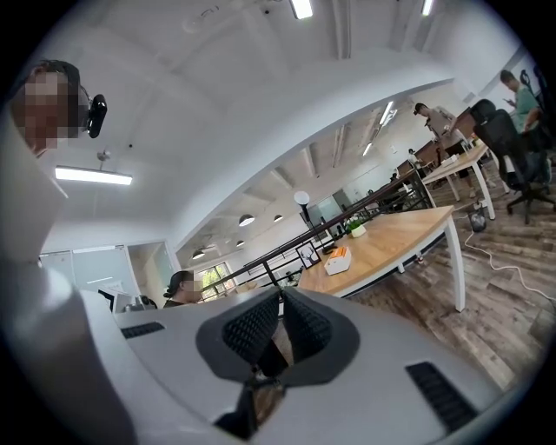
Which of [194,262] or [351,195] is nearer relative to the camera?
[194,262]

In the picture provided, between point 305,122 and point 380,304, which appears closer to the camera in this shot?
point 380,304

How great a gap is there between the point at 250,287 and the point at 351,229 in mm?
1294

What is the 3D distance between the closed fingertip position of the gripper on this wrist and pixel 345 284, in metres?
0.576

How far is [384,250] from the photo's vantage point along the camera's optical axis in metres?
0.575

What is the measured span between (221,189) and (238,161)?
1.882ft

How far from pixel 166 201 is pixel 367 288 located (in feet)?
14.803

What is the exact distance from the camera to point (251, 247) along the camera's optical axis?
22.493ft

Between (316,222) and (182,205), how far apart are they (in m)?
5.884

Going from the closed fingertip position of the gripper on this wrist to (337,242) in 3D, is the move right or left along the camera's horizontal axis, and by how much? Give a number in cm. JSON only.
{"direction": "right", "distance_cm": 62.7}

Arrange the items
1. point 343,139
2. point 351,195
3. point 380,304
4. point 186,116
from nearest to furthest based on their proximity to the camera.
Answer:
point 380,304, point 186,116, point 343,139, point 351,195

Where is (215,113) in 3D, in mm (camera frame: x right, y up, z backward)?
(-1216, 2089, -1911)

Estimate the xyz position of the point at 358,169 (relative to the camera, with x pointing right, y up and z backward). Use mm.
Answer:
(3821, 2632, -5624)

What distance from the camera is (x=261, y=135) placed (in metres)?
1.933

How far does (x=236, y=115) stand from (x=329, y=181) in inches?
205.15

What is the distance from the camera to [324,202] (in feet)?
21.694

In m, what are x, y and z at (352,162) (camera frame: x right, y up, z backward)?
(3.552, 2.996, -5.679)

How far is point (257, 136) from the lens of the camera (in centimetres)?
195.8

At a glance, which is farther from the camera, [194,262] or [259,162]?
[194,262]

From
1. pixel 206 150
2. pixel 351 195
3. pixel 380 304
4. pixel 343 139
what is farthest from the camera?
pixel 351 195

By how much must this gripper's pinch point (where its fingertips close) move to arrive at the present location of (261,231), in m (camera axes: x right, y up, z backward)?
(-0.957, -0.368, -6.794)

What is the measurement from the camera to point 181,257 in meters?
4.839

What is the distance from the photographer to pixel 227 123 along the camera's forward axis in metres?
2.109

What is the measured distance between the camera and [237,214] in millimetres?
5814

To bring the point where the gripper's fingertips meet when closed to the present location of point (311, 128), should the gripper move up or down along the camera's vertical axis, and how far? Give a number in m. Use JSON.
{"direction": "up", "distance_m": 1.463}

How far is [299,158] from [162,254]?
527.7 centimetres

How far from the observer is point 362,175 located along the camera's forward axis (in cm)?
559.4
